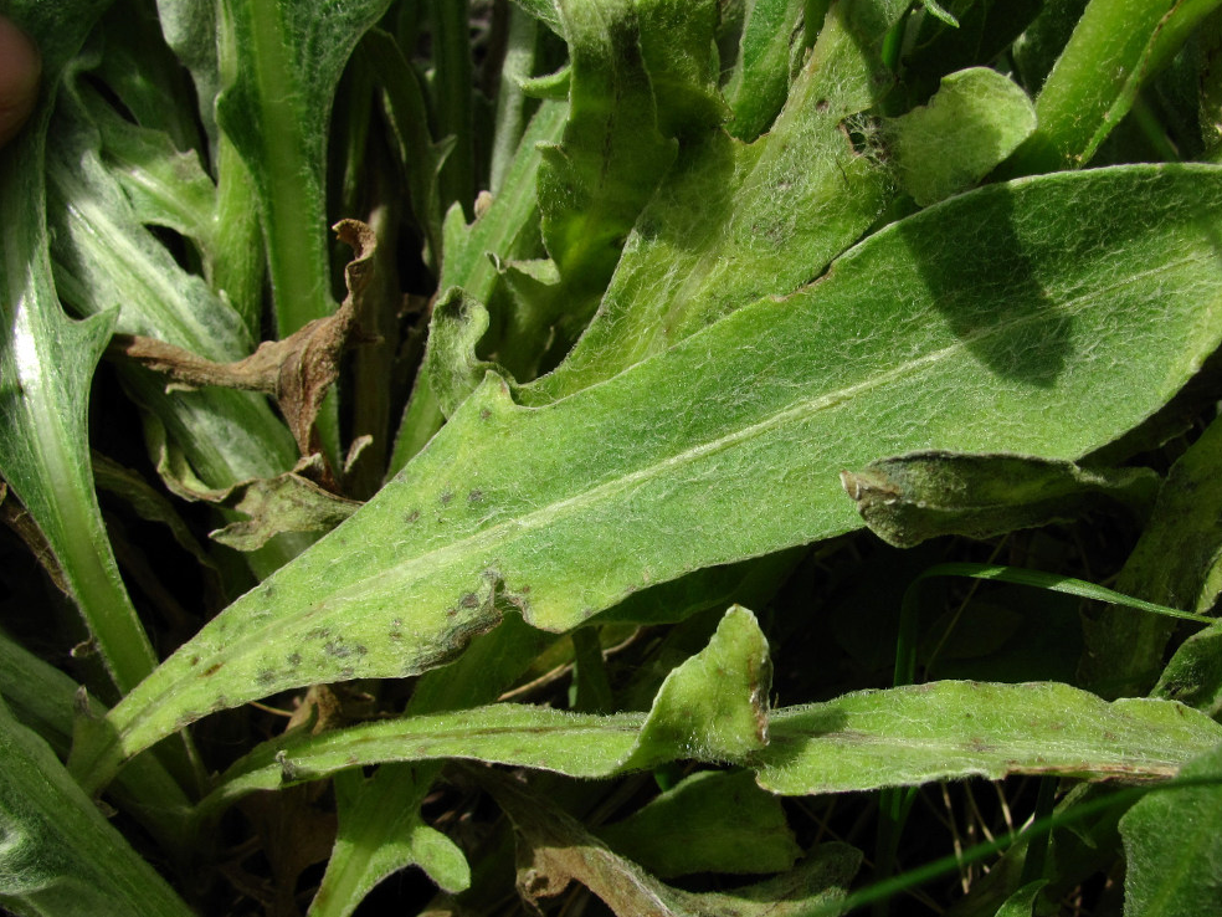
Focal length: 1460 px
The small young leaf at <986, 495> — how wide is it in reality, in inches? ~0.3 inches
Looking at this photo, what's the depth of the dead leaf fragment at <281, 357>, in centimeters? ~15.8 centimeters
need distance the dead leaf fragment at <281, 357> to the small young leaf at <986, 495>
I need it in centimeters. ~7.8 centimeters
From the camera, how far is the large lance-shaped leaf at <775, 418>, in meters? ~0.138 meters
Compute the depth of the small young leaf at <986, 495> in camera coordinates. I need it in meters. ~0.128 meters
